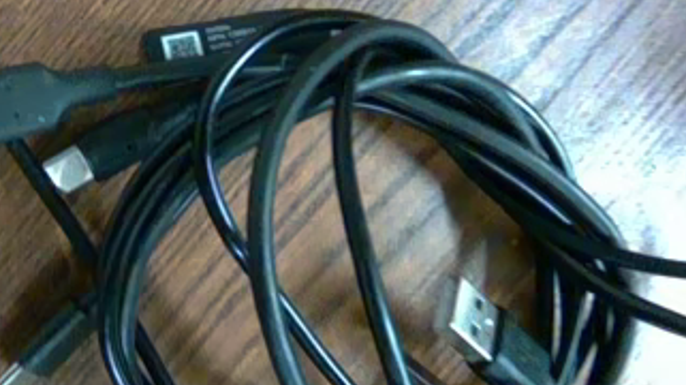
If I'm looking through this camera, how far away is the spot at pixel (234, 206) (inches)?
About 5.6 inches.
Between the spot at pixel (234, 206) and the spot at pixel (338, 255), what's the distance (inches)?
About 1.0 inches.
Report the depth value at the spot at pixel (201, 330). (Unit: inches)
About 5.5 inches.
In three-dimensional space, how far apart are the spot at pixel (41, 65) and the spot at pixel (430, 56) (inches)?
About 2.9 inches.
What's the camera's distance to the spot at pixel (381, 185) (inches)?
About 6.0 inches.
Calculate the distance from the spot at pixel (381, 185) to the spot at pixel (206, 255). (Unit: inches)
About 1.6 inches.
Can you tell if the spot at pixel (338, 255) is more than 3 inches away from the camera? Write 1 for yes and 0 for no.
1
What's the camera's distance to the spot at pixel (430, 56) (inches)?
About 5.6 inches.
